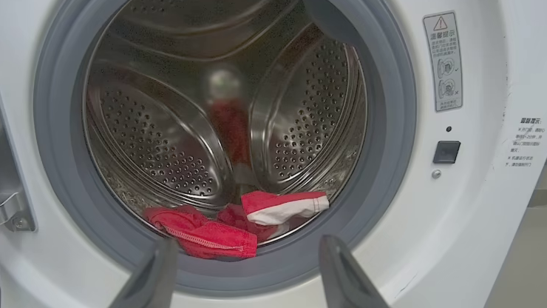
What's the range from the camera to the point at x=382, y=159? Reply in plain English.
Answer: 0.354m or so.
Which one's further back, the point at x=532, y=67 or the point at x=189, y=230? Reply in plain English.
Answer: The more distant is the point at x=189, y=230.
Compute the norm of the vector from the point at x=382, y=159 to the point at x=532, y=67. Reply in plain English.
Answer: It's about 0.141m.
need distance the point at x=107, y=266 to the point at x=207, y=231
Reply in plain English.
Answer: Best guess: 0.122m.
I need to know: is the point at x=107, y=266 over 0.15m from the camera?
Answer: yep
Please report the distance between the lens and the point at x=207, y=231. Reply in plain English.
Answer: Approximately 0.426m.
How far away does the point at x=357, y=201 sit from the point where this was shot? Reply in plain English.
Answer: 0.380m, roughly.
Distance of the point at x=43, y=98 relative to the point at x=189, y=230? Reply in plain English.
Answer: I get 0.212m.
